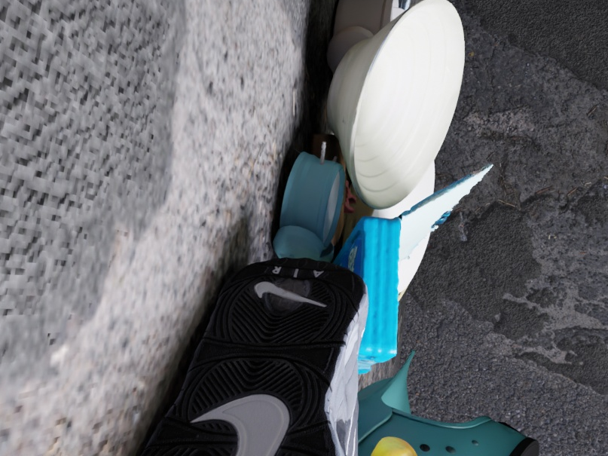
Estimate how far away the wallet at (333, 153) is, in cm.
62.2
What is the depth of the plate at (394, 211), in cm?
76.9
